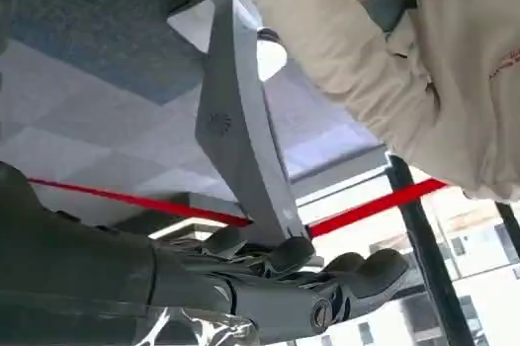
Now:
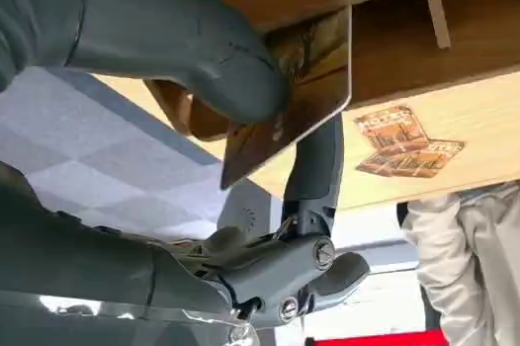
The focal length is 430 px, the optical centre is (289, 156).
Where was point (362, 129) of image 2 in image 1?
out of view
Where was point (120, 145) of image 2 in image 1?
[74, 99]
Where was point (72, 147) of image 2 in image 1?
[24, 112]
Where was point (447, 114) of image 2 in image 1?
out of view
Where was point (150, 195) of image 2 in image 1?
[116, 151]
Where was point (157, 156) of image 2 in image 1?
[115, 103]
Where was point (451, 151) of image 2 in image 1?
out of view
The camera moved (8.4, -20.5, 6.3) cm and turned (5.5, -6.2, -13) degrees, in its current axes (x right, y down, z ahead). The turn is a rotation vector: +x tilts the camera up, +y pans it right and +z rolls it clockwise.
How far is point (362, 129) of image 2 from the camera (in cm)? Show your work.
Same point in image 1: out of view, so can't triangulate
Depth by eye ~ 42.3 cm
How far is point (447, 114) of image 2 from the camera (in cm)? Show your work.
Same point in image 1: out of view, so can't triangulate
Depth by eye ~ 40.0 cm
